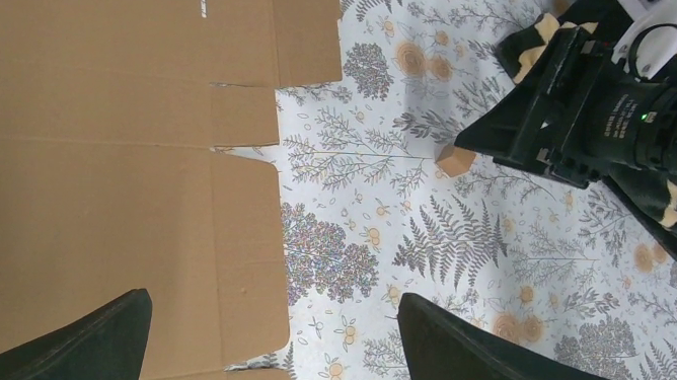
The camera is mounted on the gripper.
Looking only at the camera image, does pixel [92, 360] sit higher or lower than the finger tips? lower
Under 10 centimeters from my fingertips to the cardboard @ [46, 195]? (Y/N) N
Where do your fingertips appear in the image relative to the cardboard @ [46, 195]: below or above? below
